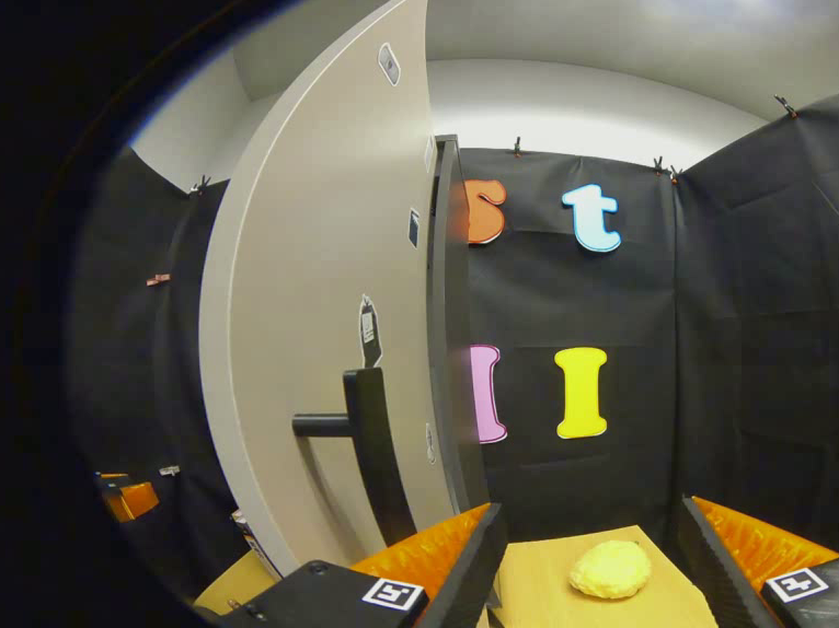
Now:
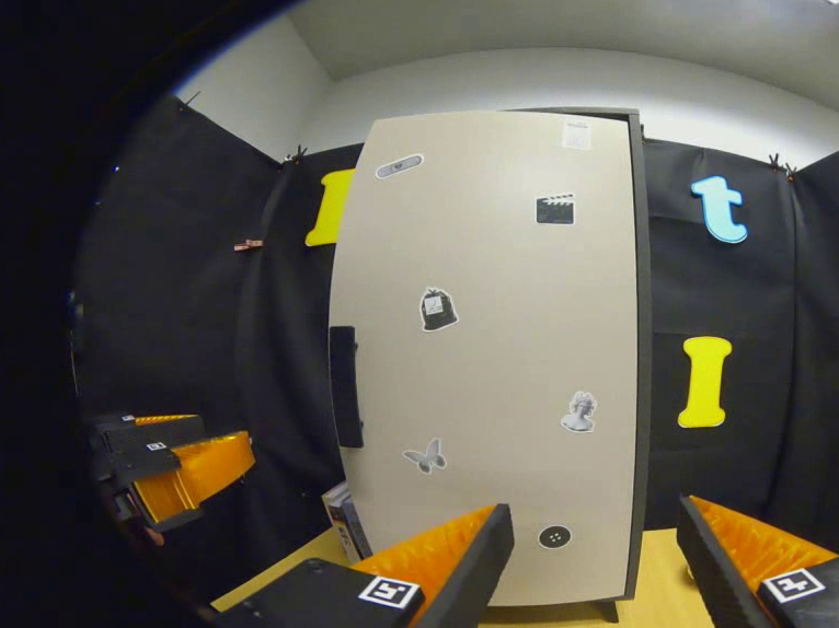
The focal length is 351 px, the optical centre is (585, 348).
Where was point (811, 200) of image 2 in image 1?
[693, 202]
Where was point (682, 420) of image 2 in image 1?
[562, 431]
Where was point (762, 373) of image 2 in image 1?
[644, 380]
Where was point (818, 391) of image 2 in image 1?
[702, 394]
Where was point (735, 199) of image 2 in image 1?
[610, 207]
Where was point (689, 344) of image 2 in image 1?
[561, 356]
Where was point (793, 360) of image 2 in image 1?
[676, 364]
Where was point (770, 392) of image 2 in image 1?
[654, 398]
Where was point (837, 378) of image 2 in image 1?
[719, 380]
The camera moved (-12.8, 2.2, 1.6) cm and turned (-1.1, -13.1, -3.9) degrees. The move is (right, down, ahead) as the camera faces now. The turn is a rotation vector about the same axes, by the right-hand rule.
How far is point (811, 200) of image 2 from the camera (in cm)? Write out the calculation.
In image 1: (693, 202)
Lens distortion: too large to triangulate
Depth by eye ~ 81.3 cm
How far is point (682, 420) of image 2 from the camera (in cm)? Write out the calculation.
In image 1: (562, 431)
Lens distortion: too large to triangulate
Depth by eye ~ 90.4 cm
